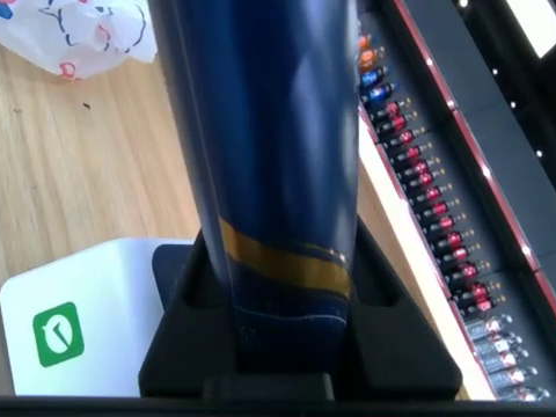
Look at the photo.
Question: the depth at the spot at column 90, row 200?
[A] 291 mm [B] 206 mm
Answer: B

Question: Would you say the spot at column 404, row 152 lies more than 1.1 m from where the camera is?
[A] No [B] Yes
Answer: B

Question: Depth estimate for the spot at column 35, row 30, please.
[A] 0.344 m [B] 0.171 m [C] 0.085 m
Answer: B

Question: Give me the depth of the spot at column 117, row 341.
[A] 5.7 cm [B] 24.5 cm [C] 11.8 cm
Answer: C

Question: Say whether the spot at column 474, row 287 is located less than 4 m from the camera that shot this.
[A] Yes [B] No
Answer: A

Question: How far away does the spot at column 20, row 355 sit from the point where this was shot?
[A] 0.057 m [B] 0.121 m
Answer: B

